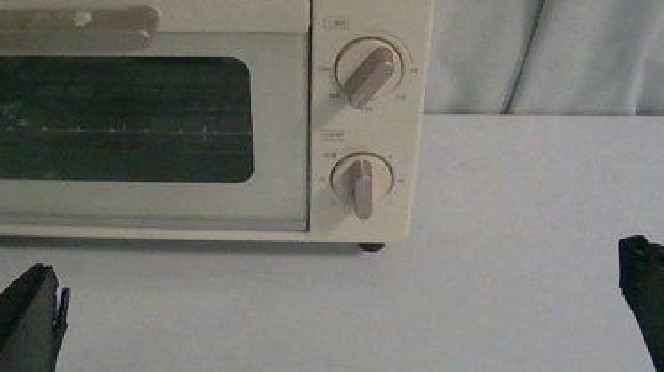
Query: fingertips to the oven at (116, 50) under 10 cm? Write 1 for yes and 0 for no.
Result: 0
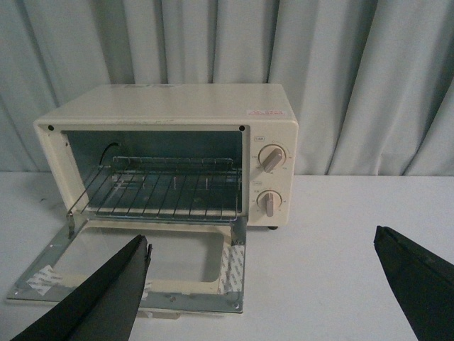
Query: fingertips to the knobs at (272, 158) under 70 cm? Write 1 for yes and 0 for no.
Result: 1
